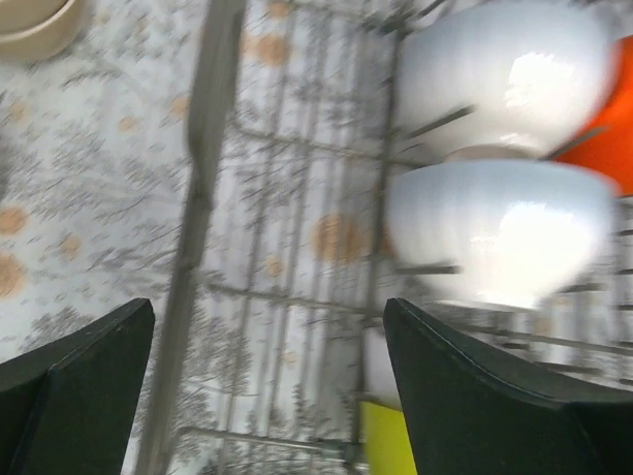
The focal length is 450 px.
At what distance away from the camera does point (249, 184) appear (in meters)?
0.332

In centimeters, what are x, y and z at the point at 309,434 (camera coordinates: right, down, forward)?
(-0.6, 13.8, 30.8)

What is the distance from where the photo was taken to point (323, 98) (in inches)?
14.06

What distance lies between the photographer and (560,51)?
236mm

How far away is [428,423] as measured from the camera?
11.1 centimetres

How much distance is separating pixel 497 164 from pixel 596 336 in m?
0.235

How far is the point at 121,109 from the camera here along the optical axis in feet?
1.055

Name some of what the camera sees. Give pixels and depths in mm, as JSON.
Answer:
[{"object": "white bowls", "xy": [499, 226], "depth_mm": 217}]

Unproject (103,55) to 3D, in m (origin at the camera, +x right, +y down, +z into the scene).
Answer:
(-0.163, -0.139, 0.326)

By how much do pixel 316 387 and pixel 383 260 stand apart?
0.106 meters

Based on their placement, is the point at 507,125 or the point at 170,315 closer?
the point at 507,125

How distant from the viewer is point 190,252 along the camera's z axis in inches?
12.33

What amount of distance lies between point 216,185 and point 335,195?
90 millimetres

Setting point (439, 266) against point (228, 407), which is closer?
point (439, 266)

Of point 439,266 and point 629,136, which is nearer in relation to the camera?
point 439,266

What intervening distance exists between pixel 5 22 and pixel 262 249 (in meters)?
0.211

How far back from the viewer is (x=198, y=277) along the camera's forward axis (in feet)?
1.021

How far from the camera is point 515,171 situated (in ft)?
0.701
